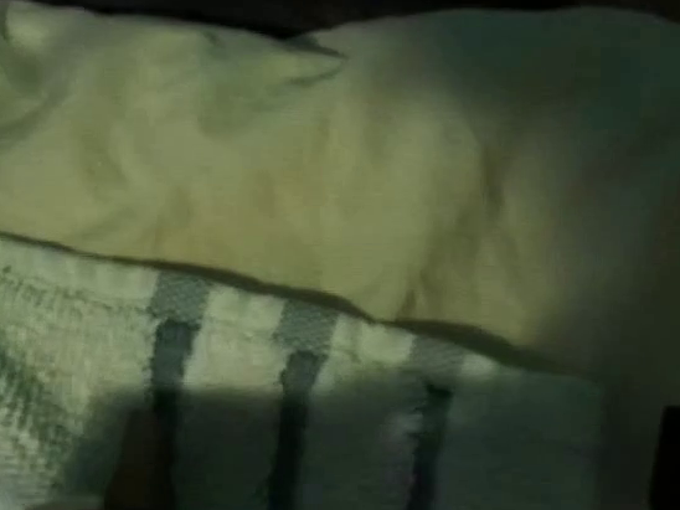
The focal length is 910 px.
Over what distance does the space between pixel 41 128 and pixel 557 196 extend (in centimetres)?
10.2

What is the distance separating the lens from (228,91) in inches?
7.14

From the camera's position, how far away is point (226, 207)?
0.583 ft

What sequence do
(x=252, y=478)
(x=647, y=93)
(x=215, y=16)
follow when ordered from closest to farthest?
(x=252, y=478)
(x=647, y=93)
(x=215, y=16)

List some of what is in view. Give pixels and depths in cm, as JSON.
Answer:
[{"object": "cream cloth", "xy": [194, 142], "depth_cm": 17.9}]

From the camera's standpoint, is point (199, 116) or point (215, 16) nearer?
point (199, 116)

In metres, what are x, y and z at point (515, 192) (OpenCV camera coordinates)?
(0.034, -0.012, 0.183)

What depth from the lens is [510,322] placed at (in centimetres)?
18.0

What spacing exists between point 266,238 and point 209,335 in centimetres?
2.3

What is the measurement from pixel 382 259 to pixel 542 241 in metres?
0.031

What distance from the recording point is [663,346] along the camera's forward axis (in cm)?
18.1

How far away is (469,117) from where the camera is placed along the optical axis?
184mm

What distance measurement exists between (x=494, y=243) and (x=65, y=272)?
0.274ft

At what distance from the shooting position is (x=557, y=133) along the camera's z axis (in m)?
0.184

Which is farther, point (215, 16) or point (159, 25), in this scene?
point (215, 16)

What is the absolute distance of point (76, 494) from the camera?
0.160 metres

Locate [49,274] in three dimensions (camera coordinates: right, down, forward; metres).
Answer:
(-0.056, 0.004, 0.170)

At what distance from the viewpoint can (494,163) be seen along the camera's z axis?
0.184 metres
